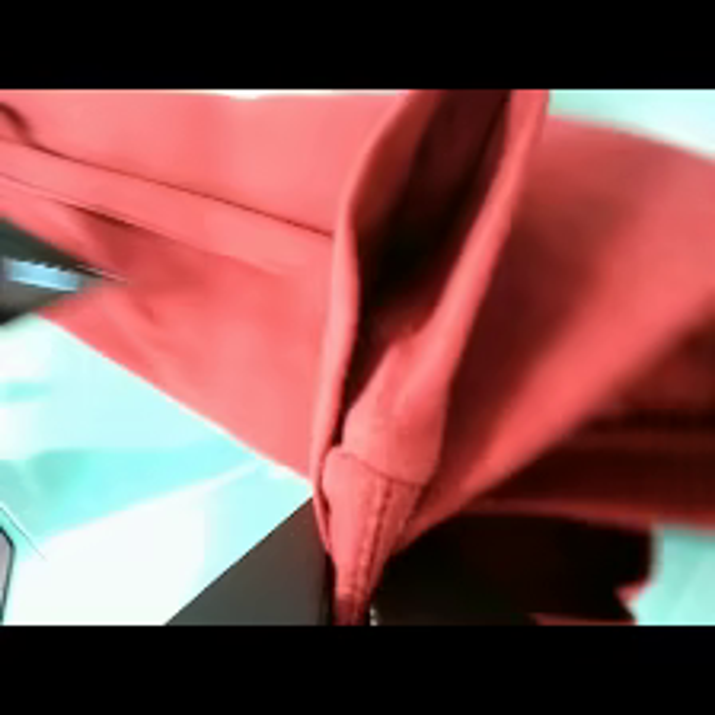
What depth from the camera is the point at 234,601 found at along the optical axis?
111mm

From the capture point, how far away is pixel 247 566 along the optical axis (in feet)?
0.41
